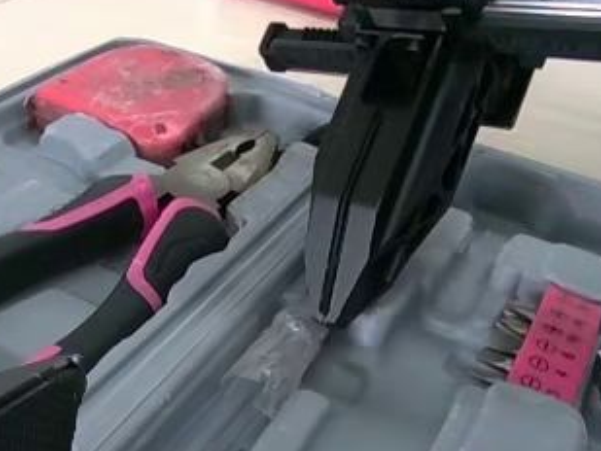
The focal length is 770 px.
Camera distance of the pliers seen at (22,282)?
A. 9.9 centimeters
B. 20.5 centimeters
B
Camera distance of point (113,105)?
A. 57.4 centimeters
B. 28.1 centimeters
B
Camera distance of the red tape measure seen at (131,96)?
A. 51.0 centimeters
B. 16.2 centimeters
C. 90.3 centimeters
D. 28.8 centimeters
D
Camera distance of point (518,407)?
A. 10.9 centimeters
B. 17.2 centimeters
B
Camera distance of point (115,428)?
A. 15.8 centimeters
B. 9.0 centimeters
A
